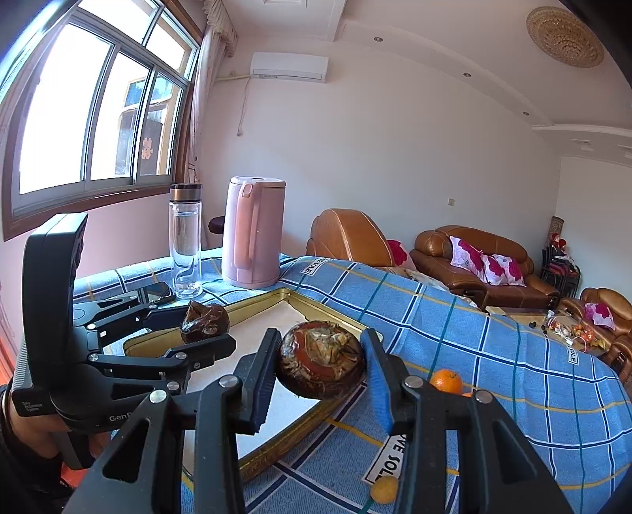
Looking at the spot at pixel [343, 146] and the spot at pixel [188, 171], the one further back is the spot at pixel [343, 146].
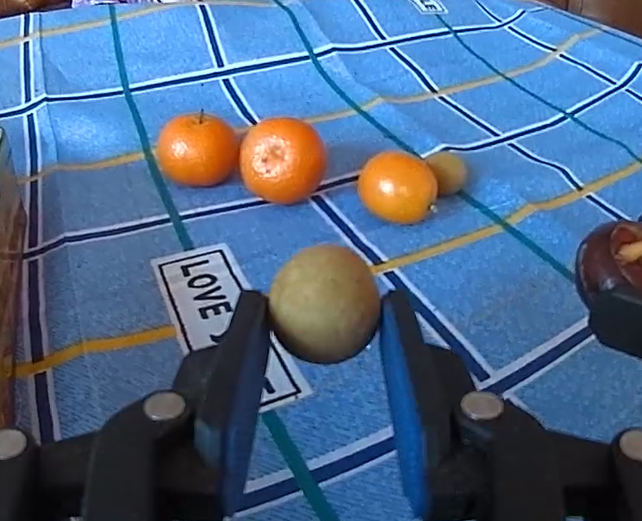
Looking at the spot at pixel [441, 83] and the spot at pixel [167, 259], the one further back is the spot at pixel [441, 83].
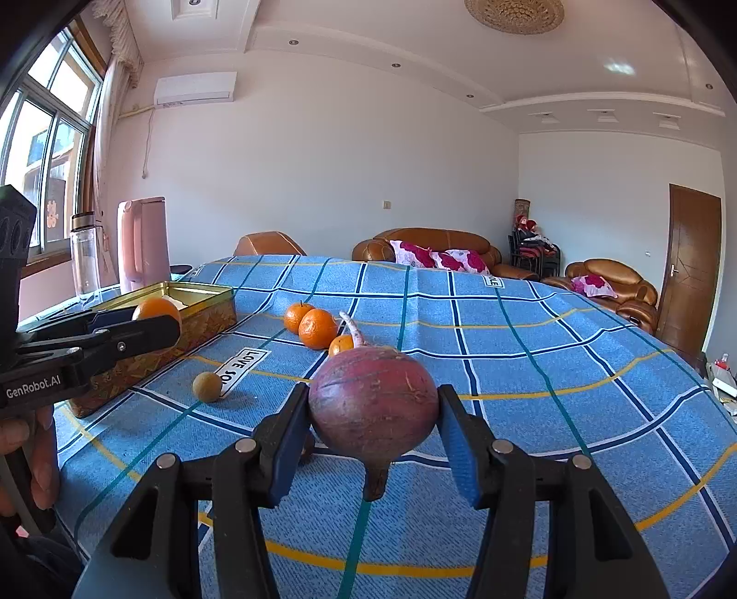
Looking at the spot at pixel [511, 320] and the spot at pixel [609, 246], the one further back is the spot at pixel [609, 246].
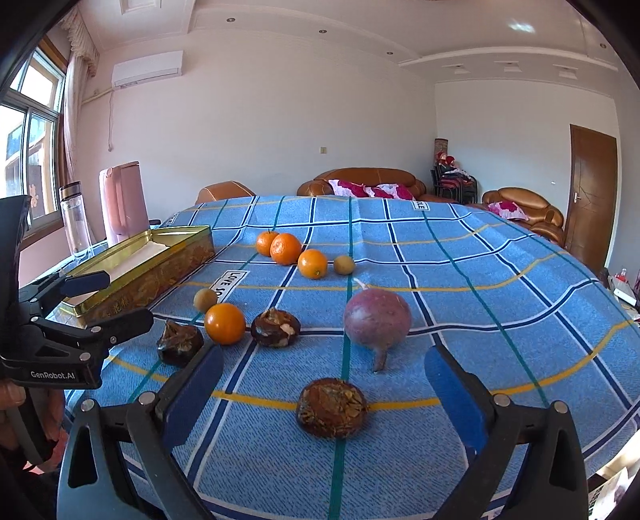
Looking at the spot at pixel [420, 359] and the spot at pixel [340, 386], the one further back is the spot at pixel [420, 359].
